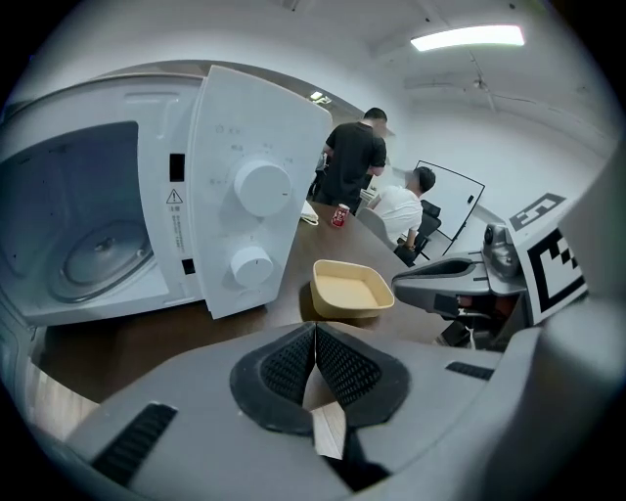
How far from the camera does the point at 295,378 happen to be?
74mm

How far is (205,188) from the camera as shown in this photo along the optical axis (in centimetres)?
8.0

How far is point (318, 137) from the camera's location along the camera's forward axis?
0.102 meters

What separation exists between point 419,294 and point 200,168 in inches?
8.01

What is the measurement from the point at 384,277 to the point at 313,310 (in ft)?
0.886

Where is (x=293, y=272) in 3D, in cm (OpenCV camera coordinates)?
(-4.2, 4.6, 30.5)

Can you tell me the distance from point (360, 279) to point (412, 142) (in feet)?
11.313

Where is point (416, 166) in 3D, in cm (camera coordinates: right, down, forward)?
(191.3, -157.5, 222.8)

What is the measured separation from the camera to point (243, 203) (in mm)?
88

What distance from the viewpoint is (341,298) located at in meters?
0.283

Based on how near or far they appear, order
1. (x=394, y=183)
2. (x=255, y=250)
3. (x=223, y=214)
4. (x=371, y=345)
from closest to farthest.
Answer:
(x=371, y=345) < (x=223, y=214) < (x=255, y=250) < (x=394, y=183)

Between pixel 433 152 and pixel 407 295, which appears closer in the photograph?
pixel 407 295

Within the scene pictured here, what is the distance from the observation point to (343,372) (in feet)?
0.224

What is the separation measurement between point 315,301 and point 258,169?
0.214 metres

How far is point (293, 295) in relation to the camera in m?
0.256

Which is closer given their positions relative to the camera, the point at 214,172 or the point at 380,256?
the point at 214,172

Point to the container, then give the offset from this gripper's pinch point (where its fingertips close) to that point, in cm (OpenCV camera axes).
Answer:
(351, 289), offset (7.5, 3.2, 20.6)

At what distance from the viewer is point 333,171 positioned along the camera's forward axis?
1.097 metres
